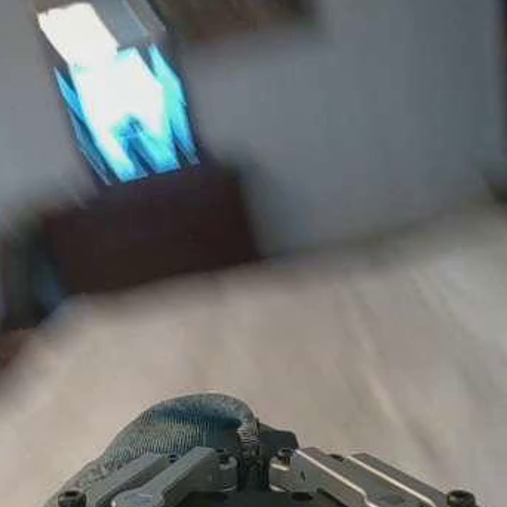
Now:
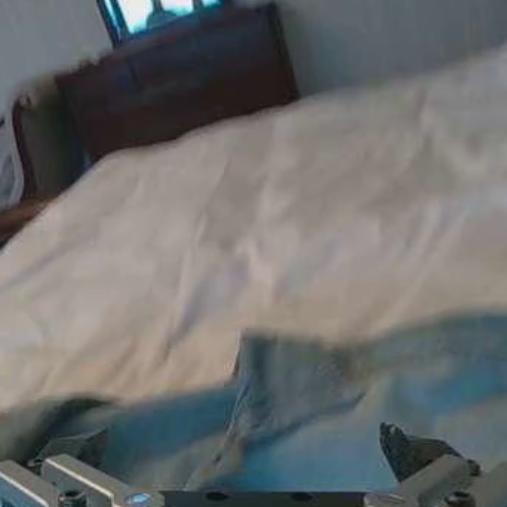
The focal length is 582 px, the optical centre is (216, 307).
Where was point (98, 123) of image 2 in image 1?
[77, 260]
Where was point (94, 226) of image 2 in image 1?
[83, 419]
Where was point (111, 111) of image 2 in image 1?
[91, 251]
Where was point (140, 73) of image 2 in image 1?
[120, 220]
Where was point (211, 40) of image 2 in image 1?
[186, 197]
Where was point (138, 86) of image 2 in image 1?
[117, 231]
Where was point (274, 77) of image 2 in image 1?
[242, 233]
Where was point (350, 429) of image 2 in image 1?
out of view
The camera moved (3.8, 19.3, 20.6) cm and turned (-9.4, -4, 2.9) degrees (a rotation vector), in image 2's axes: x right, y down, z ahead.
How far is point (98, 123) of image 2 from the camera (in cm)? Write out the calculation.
In image 1: (77, 260)
Lens distortion: small
Corrected for the turn = (77, 260) rotated by (9.4, 4, -2.9) degrees = (112, 169)
Parallax in y = 169 - 123 = 46 px
Pixels from centre = 169 - 307 = -138 px
Depth = (focal length * move down - pixels from centre * move ahead) / parallax = (582 * 19.3 - (-138) * 20.6) / 46 = (11232.6 - (-2842.8)) / 46 = 14075.4 / 46 = 306.0 cm
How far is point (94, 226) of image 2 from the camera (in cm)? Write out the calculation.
In image 1: (83, 419)
Lens distortion: small
Corrected for the turn = (83, 419) rotated by (9.4, 4, -2.9) degrees = (130, 327)
Parallax in y = 327 - 226 = 101 px
Pixels from centre = 327 - 307 = 20 px
Depth = (focal length * move down - pixels from centre * move ahead) / parallax = (582 * 19.3 - 20 * 20.6) / 101 = (11232.6 - 412) / 101 = 10820.6 / 101 = 107.1 cm
